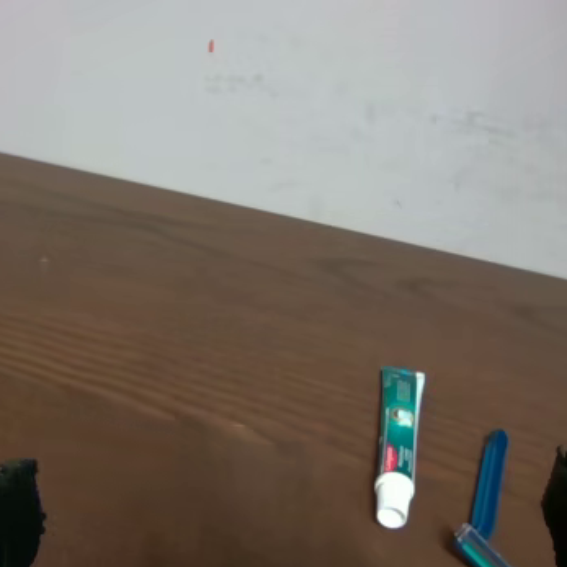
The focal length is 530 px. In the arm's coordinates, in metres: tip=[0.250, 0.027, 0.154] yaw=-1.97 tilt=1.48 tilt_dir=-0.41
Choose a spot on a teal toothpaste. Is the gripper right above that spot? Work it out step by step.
Teal toothpaste: at (401, 381)
Where the gripper would land: below the image
Offset right in the image ≈ 0.110 m
Offset up in the image ≈ 0.223 m
Image right, in the arm's axes = (cos(yaw), sin(yaw)) = (cos(-1.97), sin(-1.97)) = (-0.389, -0.921)
Image up, in the arm's axes = (-sin(yaw), cos(yaw)) = (0.921, -0.389)
Move = offset right * image right + offset up * image up = 0.110 * (-0.389, -0.921) + 0.223 * (0.921, -0.389) = (0.163, -0.188) m
New position = tip + move = (0.250, 0.027) + (0.163, -0.188) = (0.413, -0.161) m
Distance to move = sqrt(0.163^2 + (-0.188)^2) = 0.249 m
Lined up (within 0.02 m)? 0.249 >= 0.02, so no
